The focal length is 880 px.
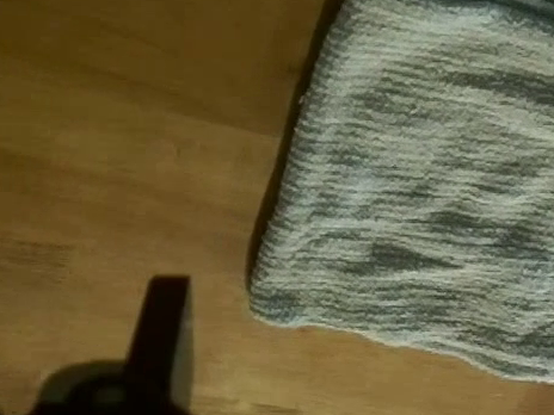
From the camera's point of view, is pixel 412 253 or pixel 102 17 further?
pixel 412 253

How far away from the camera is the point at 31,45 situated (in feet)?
1.195

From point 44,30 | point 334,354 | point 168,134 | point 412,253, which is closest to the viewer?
point 44,30

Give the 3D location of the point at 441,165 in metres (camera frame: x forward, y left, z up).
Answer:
(0.408, -0.076, 0.020)

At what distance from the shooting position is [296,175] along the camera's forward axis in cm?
39.6

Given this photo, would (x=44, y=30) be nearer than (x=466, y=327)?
Yes

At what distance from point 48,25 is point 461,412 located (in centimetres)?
31.1

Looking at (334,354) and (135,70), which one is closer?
(135,70)

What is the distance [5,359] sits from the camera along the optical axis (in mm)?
441

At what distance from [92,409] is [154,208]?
0.301 meters

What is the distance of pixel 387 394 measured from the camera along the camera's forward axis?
0.487 m

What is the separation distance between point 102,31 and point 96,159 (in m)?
0.060

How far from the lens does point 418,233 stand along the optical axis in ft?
1.386

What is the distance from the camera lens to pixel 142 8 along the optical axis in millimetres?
363

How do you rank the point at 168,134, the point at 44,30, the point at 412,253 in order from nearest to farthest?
the point at 44,30
the point at 168,134
the point at 412,253

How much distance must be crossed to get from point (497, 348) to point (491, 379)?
0.042 metres

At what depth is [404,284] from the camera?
1.427 feet

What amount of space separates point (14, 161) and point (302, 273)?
0.470ft

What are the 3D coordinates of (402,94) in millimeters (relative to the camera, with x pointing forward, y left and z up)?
(387, -56, 50)

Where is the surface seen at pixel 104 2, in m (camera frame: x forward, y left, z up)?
(0.359, 0.072, 0.085)

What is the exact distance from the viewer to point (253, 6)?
0.369m

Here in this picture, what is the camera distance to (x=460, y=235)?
0.425m

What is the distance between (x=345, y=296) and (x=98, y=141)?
14.1 cm
